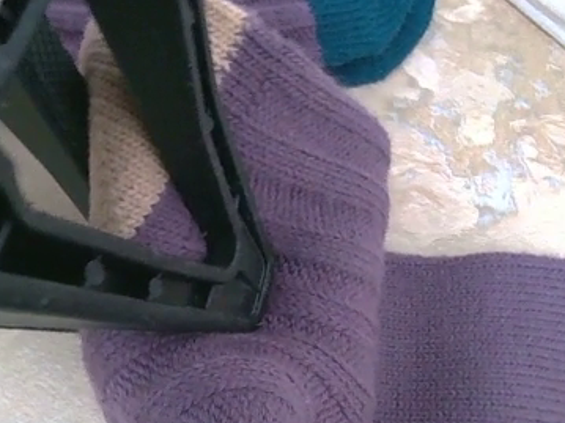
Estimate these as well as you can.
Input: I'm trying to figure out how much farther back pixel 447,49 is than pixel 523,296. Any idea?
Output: 1.9 inches.
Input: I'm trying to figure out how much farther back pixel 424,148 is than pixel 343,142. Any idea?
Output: 2.1 inches.
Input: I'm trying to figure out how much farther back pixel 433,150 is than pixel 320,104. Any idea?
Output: 2.2 inches.
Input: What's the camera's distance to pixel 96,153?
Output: 3.6 inches.
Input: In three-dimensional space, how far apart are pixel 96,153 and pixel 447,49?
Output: 5.0 inches.
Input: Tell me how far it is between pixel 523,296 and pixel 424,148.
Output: 1.8 inches.
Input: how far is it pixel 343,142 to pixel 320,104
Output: 0.3 inches.
